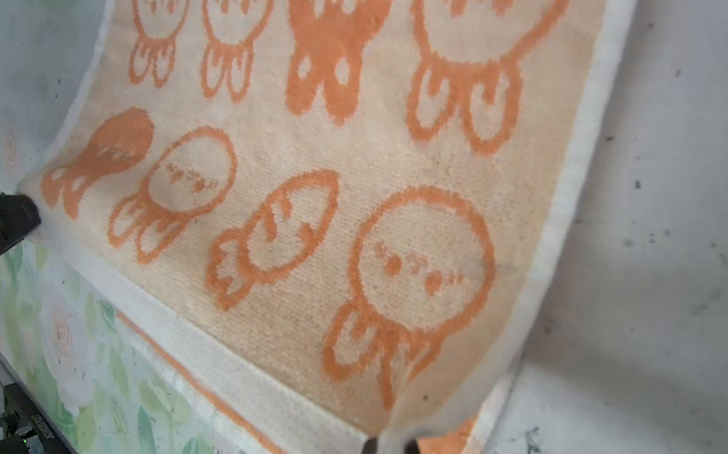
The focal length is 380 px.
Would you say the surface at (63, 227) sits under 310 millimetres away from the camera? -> Yes
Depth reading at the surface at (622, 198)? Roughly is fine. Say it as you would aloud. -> Ninety-eight millimetres
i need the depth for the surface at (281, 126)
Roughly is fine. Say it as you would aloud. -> One hundred fifty-five millimetres
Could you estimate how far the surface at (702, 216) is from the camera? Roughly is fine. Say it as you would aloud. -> Eighty-nine millimetres
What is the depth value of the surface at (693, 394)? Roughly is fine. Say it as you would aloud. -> Ninety-two millimetres
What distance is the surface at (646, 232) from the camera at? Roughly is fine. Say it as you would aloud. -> Ninety-six millimetres
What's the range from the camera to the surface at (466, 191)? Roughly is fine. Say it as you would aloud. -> One hundred twelve millimetres
